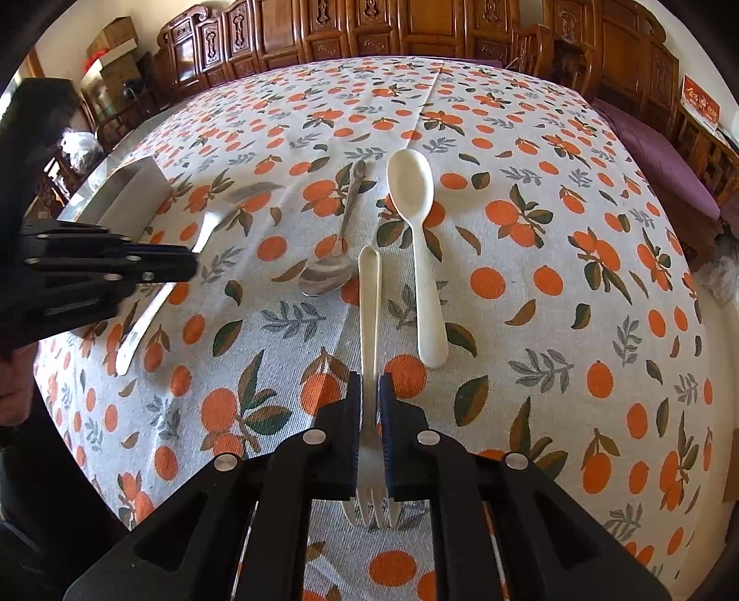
<question>What's the camera depth reading for the white fork at pixel (x=371, y=296)? In metres, please.</question>
<answer>About 0.149 m.</answer>
<question>Is the camera closer to point (x=268, y=163) than to point (x=552, y=238)? (Y/N)</question>
<answer>N</answer>
<question>Estimate the camera's range to point (x=348, y=321). In metres, please.</question>
<answer>About 0.151 m.</answer>
<question>I want to know how far point (x=436, y=205) is from the camera. In metres, please.</question>
<answer>I'd estimate 0.184 m.</answer>
<question>Point (x=427, y=472) — depth? In metres, please.</question>
<answer>Estimated at 0.070 m.</answer>
